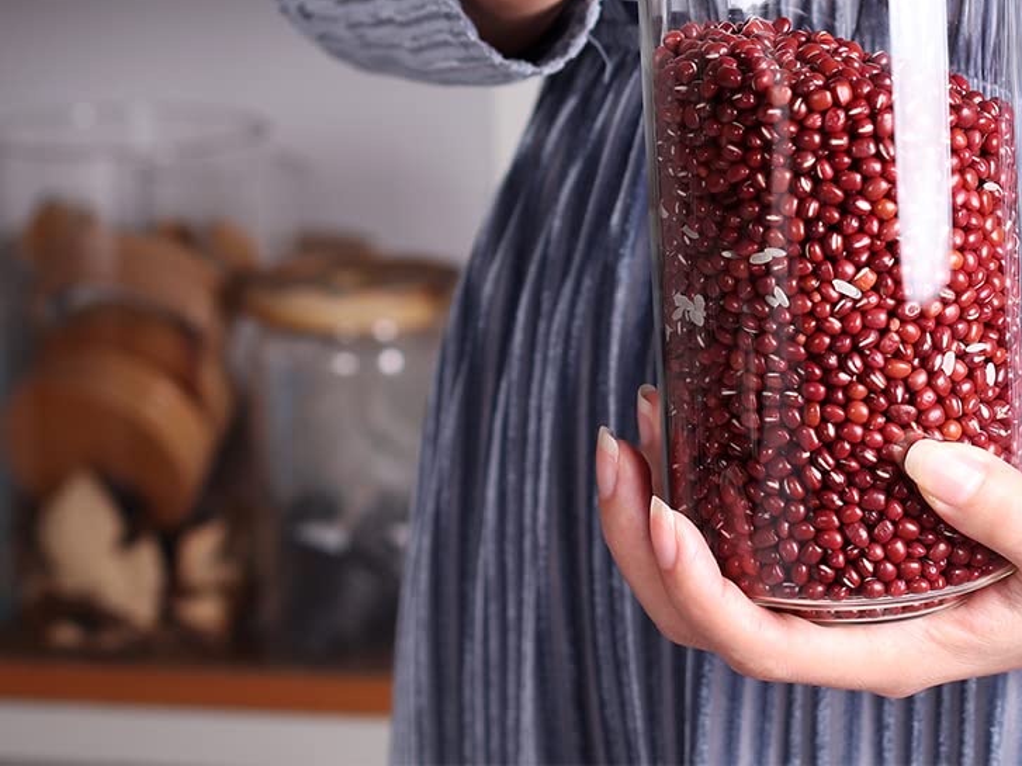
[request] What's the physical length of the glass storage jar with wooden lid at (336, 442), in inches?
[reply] I'd put the glass storage jar with wooden lid at (336, 442) at 7.4 inches.
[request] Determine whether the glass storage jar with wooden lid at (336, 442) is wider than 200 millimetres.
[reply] no
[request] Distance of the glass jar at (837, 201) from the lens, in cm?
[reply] It's about 64.6 centimetres away.
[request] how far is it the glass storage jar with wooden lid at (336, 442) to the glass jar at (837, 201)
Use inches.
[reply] Just about 28.9 inches.
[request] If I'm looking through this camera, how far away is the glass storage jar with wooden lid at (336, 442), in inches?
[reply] Maybe 52.6 inches.
